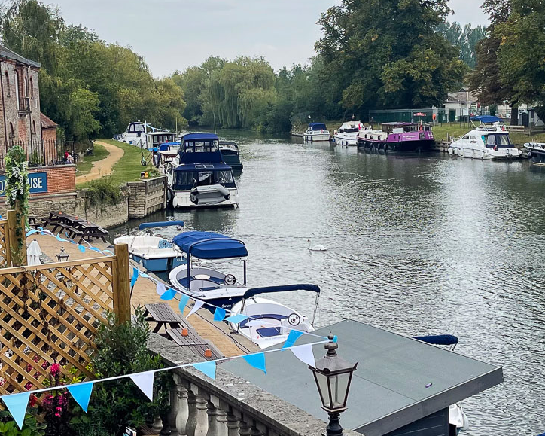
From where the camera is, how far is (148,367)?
6548 millimetres

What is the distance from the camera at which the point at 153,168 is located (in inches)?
2011

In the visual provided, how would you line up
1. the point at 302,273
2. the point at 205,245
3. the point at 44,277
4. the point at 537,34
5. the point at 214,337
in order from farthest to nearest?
the point at 537,34, the point at 302,273, the point at 205,245, the point at 214,337, the point at 44,277

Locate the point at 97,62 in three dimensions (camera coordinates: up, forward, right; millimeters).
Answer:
(13739, 71540, -15497)

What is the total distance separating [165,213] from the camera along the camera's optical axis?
4301 cm

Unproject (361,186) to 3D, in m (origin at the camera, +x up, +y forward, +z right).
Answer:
(1.97, 50.39, 5.50)

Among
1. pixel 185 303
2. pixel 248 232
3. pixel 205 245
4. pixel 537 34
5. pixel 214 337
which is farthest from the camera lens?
pixel 537 34

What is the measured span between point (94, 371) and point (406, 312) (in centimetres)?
1574

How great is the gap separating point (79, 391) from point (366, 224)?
101 feet

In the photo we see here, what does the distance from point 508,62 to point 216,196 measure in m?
36.7

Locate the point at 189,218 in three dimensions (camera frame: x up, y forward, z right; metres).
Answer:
(0.02, 40.66, -4.15)

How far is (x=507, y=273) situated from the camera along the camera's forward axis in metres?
26.0

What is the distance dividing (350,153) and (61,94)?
29889 mm

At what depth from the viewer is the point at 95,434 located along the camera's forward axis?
6.53 metres

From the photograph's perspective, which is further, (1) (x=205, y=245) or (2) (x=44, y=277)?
(1) (x=205, y=245)

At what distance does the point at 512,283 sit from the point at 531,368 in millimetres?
7886

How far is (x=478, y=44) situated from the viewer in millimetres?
78841

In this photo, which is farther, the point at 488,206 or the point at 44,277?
the point at 488,206

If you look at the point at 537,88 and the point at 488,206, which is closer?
the point at 488,206

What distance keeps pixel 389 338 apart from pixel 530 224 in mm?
28437

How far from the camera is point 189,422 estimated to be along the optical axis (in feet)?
20.2

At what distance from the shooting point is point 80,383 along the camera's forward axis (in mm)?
6033

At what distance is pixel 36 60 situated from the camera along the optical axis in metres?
59.5
